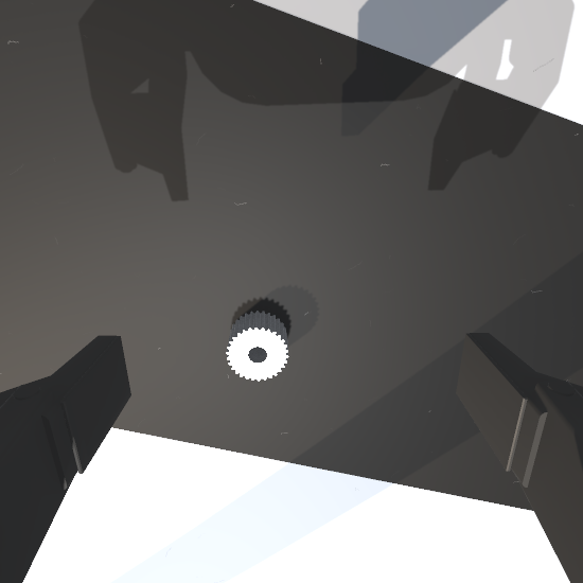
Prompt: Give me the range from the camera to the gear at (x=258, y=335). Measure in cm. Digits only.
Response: 18.5

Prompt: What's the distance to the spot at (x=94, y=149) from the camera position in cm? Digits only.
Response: 16.8

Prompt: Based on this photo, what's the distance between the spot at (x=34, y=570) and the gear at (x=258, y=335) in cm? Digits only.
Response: 23.9

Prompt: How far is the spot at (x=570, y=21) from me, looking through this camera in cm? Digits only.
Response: 15.9

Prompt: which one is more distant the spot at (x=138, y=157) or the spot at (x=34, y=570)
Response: spot at (x=34, y=570)

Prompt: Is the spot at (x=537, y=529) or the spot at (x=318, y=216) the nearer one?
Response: spot at (x=318, y=216)

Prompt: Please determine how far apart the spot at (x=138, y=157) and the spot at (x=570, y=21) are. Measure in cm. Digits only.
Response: 18.4

